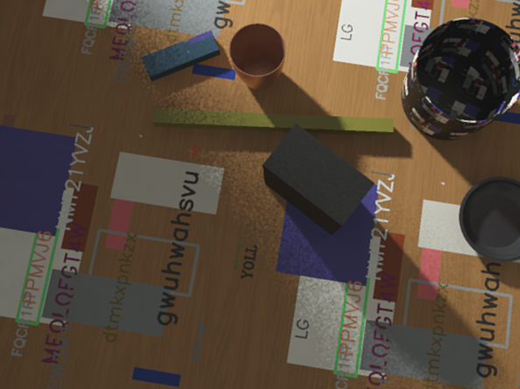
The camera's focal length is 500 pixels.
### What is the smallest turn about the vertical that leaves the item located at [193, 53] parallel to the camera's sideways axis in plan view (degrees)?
23

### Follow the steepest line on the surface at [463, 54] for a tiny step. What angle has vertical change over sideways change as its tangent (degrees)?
83

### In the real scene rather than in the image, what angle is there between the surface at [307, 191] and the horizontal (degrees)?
1

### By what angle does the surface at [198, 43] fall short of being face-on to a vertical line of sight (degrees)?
0

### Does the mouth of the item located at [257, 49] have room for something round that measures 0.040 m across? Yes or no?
yes

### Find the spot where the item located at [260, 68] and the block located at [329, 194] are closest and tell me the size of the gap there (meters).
0.075

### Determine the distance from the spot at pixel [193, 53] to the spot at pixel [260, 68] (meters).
0.086

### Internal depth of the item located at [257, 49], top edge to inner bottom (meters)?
0.066

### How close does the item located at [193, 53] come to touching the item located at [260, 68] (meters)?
0.030

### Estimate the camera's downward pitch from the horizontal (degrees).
80

